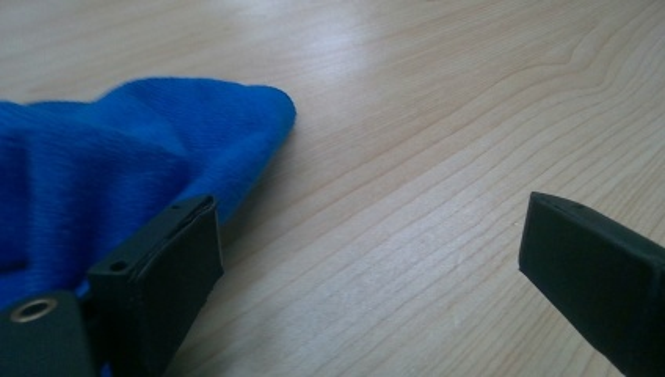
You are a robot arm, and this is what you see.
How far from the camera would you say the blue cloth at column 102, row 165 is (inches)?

4.6 inches from the camera.

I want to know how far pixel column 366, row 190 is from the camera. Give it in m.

0.163 meters.

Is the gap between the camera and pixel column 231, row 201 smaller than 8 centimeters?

No

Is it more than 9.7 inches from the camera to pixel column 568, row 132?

No

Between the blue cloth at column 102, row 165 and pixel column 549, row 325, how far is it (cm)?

roughly 17.4 centimeters

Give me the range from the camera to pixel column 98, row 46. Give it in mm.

Its depth is about 230 millimeters.

